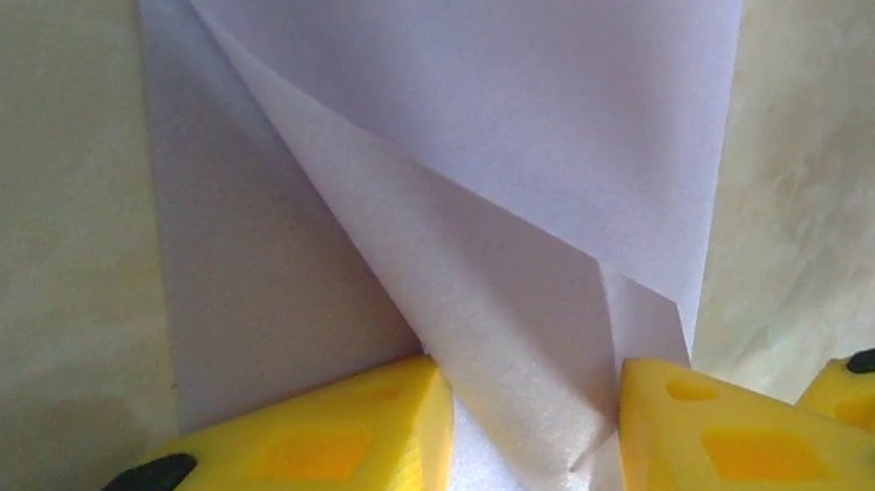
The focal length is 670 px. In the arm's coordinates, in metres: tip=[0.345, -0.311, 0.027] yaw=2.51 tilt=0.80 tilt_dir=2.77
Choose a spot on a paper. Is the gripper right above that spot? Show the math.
Paper: at (478, 24)
Where the gripper would land: (535, 389)
Gap right in the image ≈ -0.002 m
Gap up in the image ≈ 0.050 m
Image right, in the arm's axes = (cos(yaw), sin(yaw)) = (cos(2.51), sin(2.51)) = (-0.807, 0.590)
Image up, in the arm's axes = (-sin(yaw), cos(yaw)) = (-0.590, -0.807)
Move = gap right * image right + gap up * image up = -0.002 * (-0.807, 0.590) + 0.050 * (-0.590, -0.807) = (-0.028, -0.042) m
Target = tip + move = (0.345, -0.311) + (-0.028, -0.042) = (0.317, -0.353) m
Distance to move = sqrt((-0.028)^2 + (-0.042)^2) = 0.050 m
Lined up (within 0.02 m)? 0.050 >= 0.02, so no
